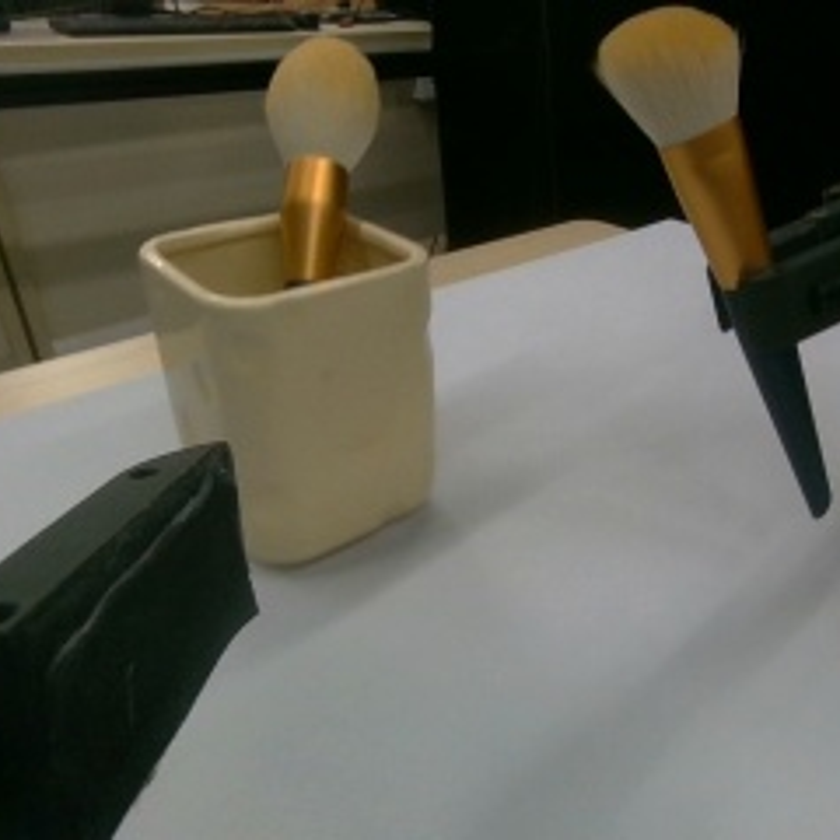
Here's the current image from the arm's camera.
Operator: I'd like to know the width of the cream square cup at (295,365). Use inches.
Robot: 3.7
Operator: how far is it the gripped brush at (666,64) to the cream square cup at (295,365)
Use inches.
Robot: 5.4
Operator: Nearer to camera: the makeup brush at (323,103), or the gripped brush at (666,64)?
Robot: gripped brush
